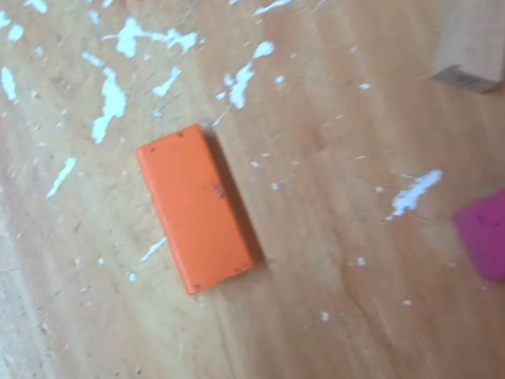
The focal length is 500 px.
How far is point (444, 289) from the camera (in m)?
0.220
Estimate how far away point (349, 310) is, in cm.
21.7
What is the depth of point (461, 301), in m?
0.219
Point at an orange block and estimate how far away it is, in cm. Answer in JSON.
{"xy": [212, 255], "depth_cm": 20.5}
